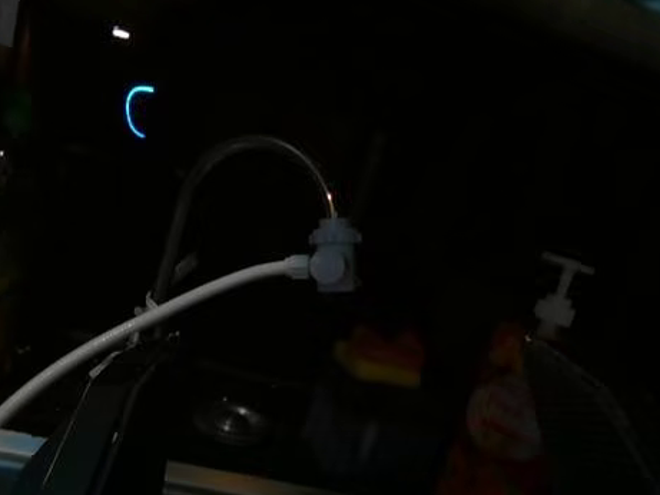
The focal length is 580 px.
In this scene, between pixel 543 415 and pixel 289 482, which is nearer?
pixel 543 415

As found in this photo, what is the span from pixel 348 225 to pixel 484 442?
9.16 inches

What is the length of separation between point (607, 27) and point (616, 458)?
0.590 m

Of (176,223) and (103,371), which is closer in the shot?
(103,371)

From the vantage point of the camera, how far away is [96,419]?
70 millimetres

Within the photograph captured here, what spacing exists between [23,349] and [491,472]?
461 mm

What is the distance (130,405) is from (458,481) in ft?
1.704

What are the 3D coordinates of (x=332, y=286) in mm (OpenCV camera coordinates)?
(2, 30, 454)

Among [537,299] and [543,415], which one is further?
[537,299]

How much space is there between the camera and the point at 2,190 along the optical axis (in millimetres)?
486

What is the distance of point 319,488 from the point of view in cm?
55.6

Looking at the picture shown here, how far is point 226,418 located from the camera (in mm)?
586

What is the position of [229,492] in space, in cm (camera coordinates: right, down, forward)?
(-9.2, 22.5, 52.2)

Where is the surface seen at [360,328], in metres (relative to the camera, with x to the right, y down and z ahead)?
(0.030, 0.082, 0.594)

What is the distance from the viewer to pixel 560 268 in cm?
53.3

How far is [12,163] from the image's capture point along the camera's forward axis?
1.614ft

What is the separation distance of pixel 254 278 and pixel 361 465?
258 mm

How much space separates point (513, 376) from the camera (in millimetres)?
510

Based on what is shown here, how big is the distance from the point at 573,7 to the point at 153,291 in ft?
1.563

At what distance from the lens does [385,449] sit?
22.84 inches

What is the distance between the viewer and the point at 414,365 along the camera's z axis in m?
0.568

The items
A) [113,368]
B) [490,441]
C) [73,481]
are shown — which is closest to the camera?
[73,481]

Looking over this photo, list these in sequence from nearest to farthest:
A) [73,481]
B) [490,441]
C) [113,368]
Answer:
[73,481] → [113,368] → [490,441]
